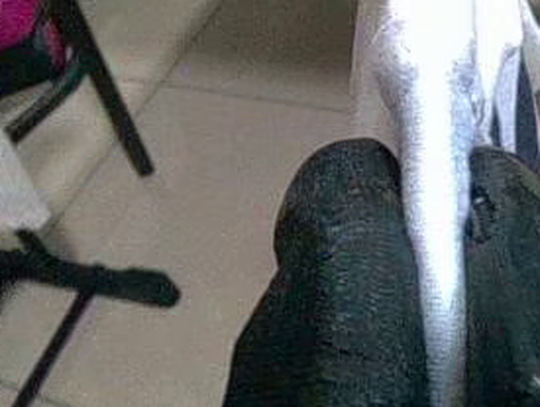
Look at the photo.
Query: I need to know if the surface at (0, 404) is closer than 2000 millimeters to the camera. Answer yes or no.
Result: yes
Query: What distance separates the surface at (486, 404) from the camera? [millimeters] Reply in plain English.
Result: The surface at (486, 404) has a depth from the camera of 61 millimeters.
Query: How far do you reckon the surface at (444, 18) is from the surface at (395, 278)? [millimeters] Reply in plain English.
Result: Straight-line distance, the surface at (444, 18) to the surface at (395, 278): 31 millimeters.
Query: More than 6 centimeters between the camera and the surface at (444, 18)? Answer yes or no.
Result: yes
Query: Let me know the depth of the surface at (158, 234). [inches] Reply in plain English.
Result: The camera sees the surface at (158, 234) at a depth of 42.6 inches.
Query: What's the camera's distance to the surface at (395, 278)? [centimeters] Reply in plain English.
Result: The surface at (395, 278) is at a depth of 6.7 centimeters.
